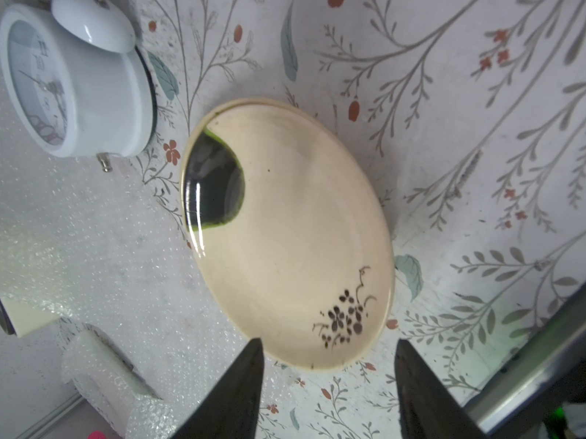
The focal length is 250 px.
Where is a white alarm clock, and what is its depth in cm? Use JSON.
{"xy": [74, 69], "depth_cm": 14.0}
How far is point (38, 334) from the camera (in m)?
0.60
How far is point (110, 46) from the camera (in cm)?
14.8
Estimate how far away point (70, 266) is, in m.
0.37
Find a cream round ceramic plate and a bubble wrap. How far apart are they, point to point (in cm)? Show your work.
Cream round ceramic plate: pixel (286, 226), depth ≈ 15.5 cm
Bubble wrap: pixel (84, 253), depth ≈ 33.2 cm
Gap in the image plane ≈ 30.8 cm
Depth gap = 33.2 - 15.5 = 17.7 cm
Total distance = sqrt(gap in the image plane^2 + depth gap^2) = sqrt(30.8^2 + 17.7^2) = 35.5 cm
